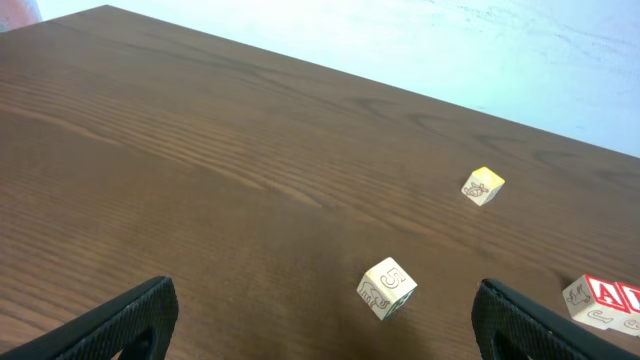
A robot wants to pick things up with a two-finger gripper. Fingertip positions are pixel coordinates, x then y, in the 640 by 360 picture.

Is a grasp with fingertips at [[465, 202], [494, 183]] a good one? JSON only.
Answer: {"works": true}

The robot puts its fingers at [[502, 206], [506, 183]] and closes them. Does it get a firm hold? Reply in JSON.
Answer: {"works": false, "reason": "slips"}

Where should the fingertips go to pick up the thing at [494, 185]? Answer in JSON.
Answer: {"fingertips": [[463, 178], [496, 205]]}

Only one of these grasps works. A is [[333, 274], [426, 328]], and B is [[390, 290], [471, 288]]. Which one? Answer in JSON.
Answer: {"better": "A", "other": "finger_hits_object"}

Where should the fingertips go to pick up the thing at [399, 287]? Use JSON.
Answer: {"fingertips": [[335, 292], [422, 288]]}

